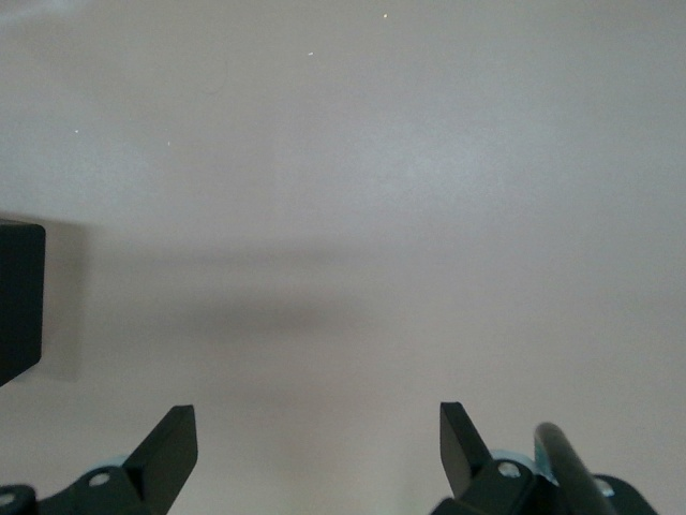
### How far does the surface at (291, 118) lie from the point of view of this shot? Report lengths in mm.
Depth: 594 mm.

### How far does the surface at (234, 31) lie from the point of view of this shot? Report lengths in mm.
Depth: 581 mm.

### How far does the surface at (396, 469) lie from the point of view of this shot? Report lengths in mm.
Depth: 664 mm.

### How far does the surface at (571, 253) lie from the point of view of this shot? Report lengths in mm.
Depth: 604 mm.

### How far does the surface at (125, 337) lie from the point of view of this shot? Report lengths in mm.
Depth: 654 mm.

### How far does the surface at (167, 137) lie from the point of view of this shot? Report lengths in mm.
Depth: 606 mm.

